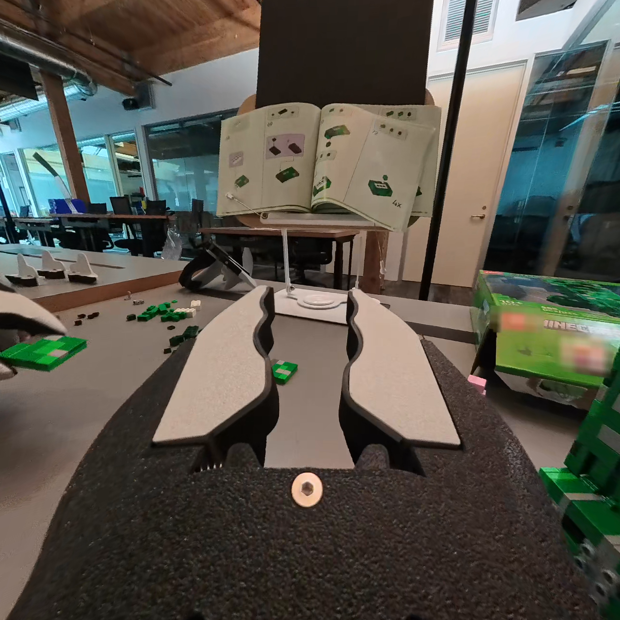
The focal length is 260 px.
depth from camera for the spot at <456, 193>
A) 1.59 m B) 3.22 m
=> B)
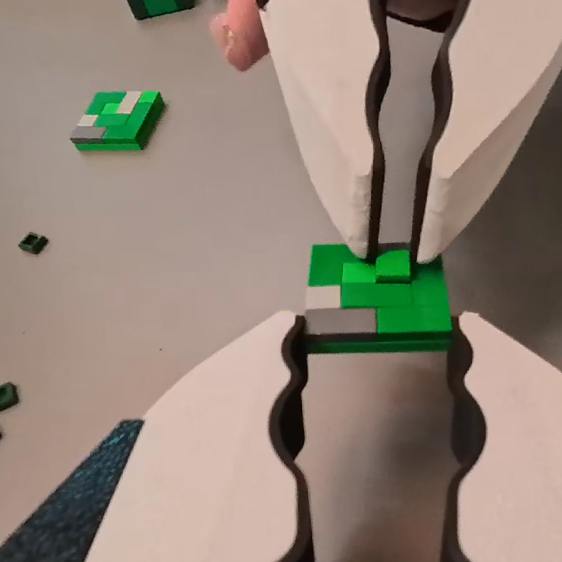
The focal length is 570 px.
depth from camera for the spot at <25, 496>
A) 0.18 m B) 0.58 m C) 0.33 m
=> A)
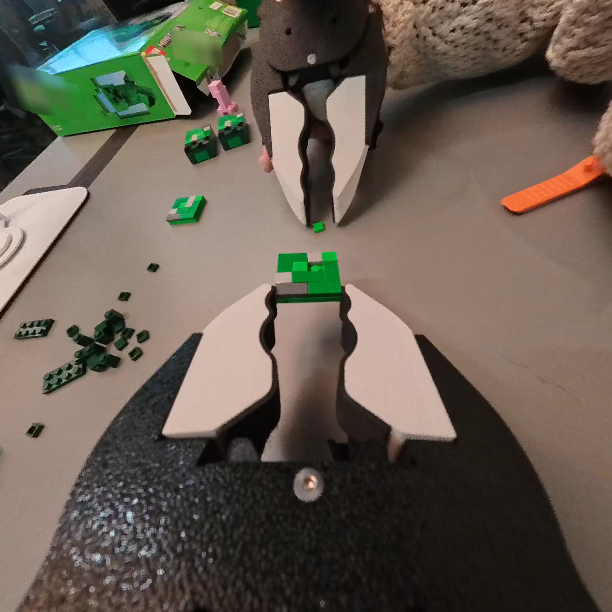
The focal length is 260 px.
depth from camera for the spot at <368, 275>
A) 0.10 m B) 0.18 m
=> B)
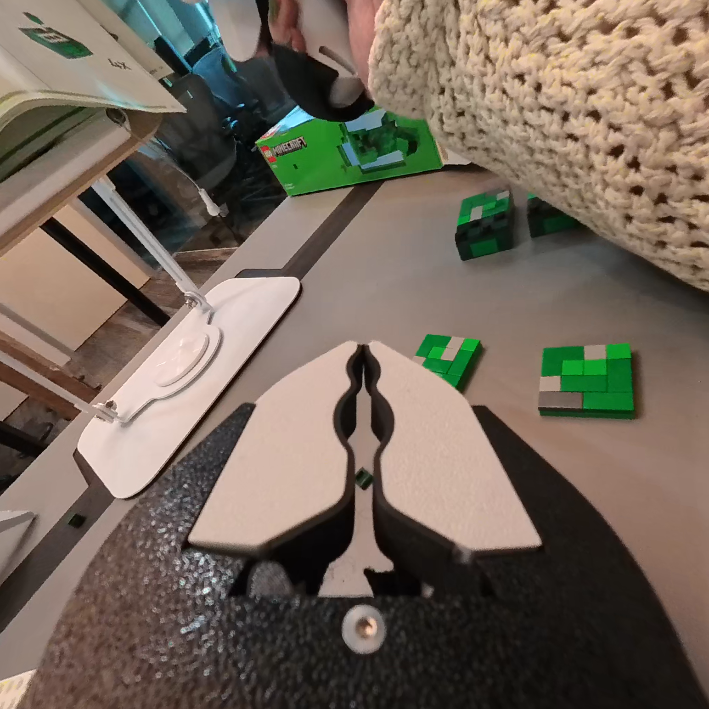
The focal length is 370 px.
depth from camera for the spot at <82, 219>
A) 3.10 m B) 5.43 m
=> A)
